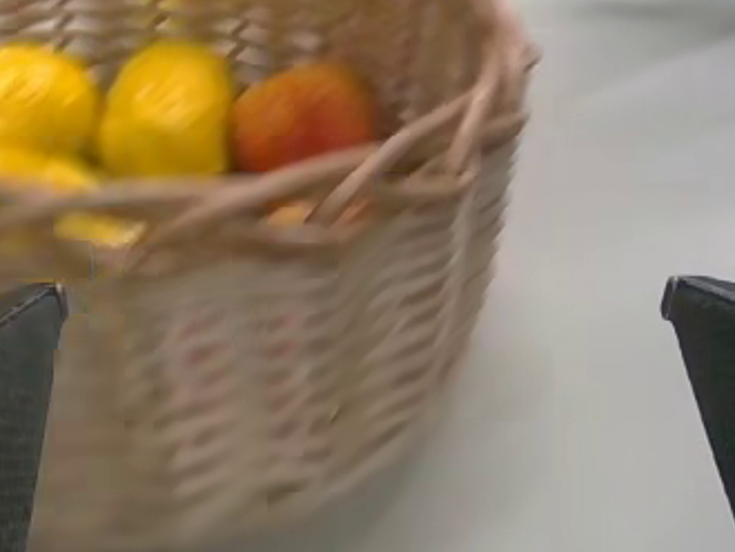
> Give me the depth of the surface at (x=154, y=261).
143 mm.
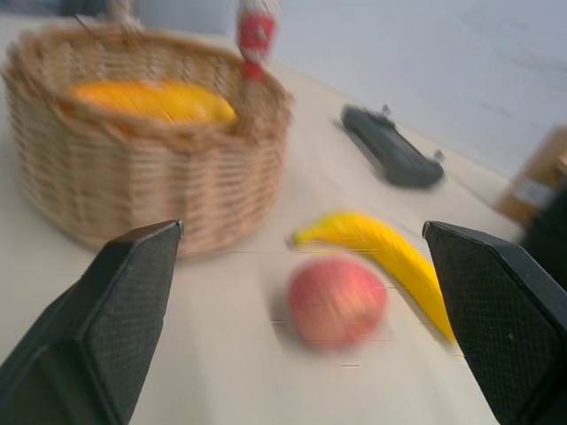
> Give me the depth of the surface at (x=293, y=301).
221 mm.
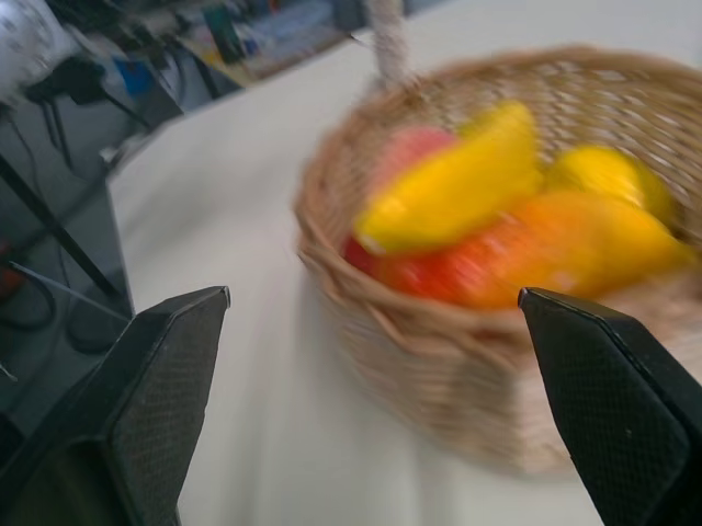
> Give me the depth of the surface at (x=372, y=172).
259 mm.
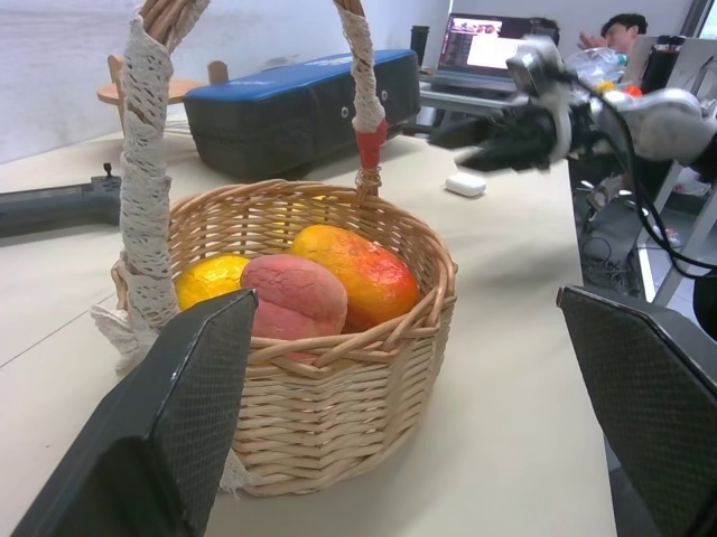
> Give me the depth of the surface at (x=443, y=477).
249 mm.
